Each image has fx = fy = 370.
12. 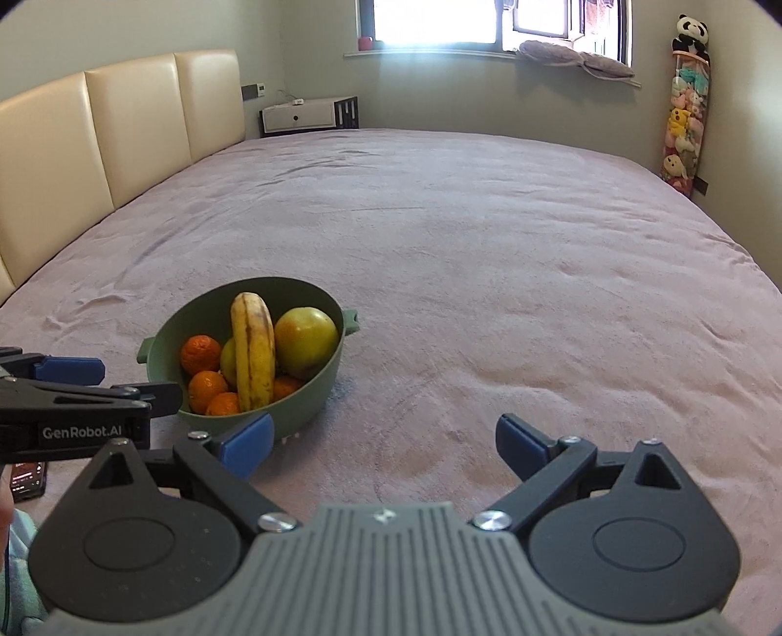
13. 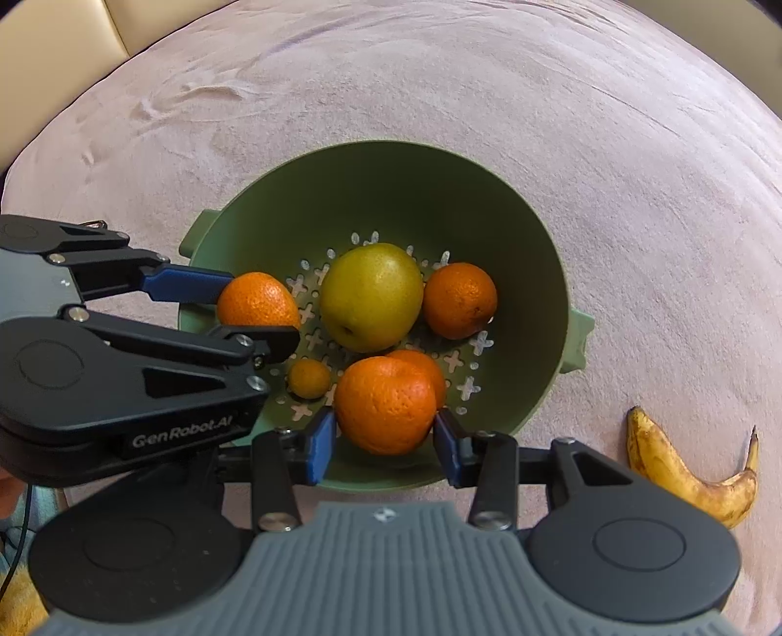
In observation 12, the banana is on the left.
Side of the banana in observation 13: right.
